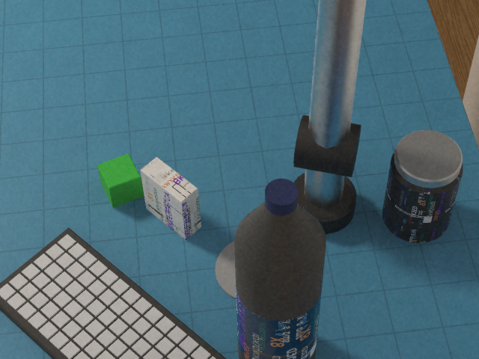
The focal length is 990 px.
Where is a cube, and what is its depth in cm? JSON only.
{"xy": [120, 180], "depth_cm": 123.5}
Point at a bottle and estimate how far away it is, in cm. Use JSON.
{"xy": [278, 277], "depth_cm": 92.1}
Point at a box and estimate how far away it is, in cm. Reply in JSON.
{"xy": [171, 198], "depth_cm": 117.9}
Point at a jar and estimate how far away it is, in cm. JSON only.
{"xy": [422, 186], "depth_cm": 113.1}
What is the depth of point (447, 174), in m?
1.126
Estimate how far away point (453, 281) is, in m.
1.188
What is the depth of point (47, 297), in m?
1.168
